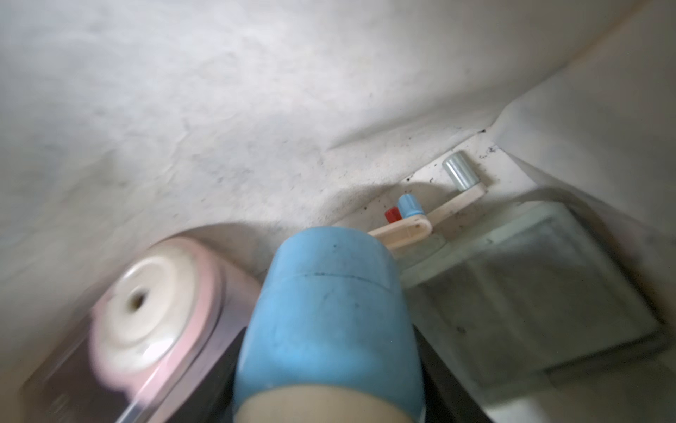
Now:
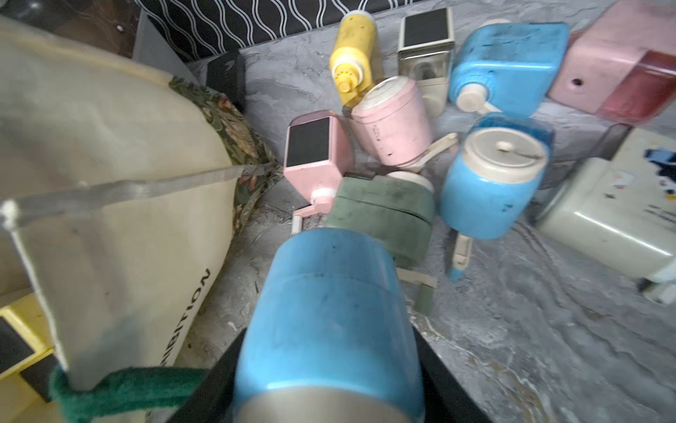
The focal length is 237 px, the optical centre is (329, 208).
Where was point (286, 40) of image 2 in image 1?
out of view
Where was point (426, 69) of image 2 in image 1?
out of view
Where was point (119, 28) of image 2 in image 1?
out of view
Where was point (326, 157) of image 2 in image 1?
out of view
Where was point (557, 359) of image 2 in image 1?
out of view
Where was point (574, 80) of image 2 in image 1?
out of view
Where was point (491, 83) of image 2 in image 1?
out of view
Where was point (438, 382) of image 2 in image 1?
on the gripper
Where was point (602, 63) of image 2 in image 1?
out of view
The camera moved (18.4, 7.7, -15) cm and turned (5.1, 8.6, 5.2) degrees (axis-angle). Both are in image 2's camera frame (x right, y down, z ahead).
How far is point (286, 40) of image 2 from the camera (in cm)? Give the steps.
Same point in image 1: out of view, so can't triangulate
Depth by eye ≈ 45.9 cm
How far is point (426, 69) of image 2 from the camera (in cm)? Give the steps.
Same point in image 1: out of view, so can't triangulate
Depth by eye ≈ 22.3 cm
